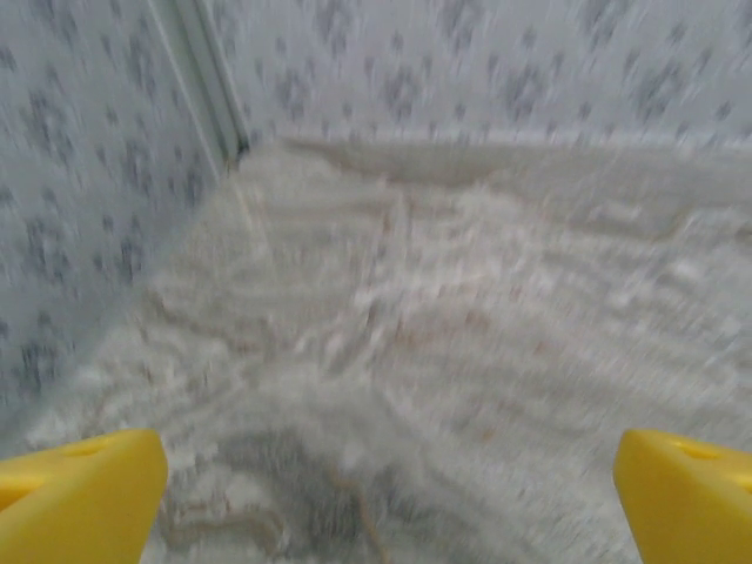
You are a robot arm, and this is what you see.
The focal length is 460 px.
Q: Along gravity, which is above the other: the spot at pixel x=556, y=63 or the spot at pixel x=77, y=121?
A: spot at pixel x=77, y=121
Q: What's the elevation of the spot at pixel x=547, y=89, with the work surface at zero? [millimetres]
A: 36
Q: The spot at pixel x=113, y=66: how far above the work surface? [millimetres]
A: 105
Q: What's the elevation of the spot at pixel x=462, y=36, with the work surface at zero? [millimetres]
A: 82
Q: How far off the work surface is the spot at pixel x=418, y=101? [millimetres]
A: 25
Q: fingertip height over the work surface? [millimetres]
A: 124
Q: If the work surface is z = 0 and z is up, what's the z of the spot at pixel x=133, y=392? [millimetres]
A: 0
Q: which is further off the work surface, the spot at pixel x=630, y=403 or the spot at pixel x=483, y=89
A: spot at pixel x=483, y=89
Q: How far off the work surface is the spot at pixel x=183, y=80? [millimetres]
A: 64
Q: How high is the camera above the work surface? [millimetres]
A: 214
